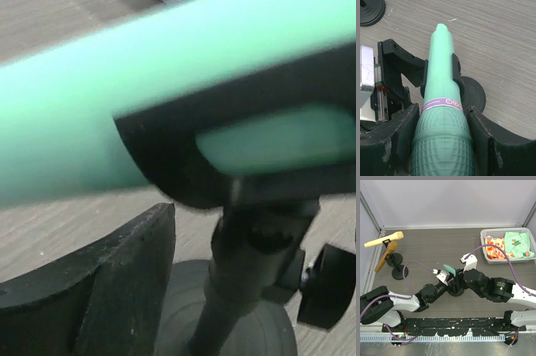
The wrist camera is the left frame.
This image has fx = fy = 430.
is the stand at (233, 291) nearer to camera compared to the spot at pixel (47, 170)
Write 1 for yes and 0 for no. 0
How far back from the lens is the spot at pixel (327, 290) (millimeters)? 119mm
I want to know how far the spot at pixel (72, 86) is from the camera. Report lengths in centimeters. 7.6cm
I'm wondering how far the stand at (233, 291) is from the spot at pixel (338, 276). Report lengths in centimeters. 3.1cm
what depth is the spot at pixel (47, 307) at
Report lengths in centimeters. 7.3cm
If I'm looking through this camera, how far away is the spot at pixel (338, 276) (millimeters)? 119mm
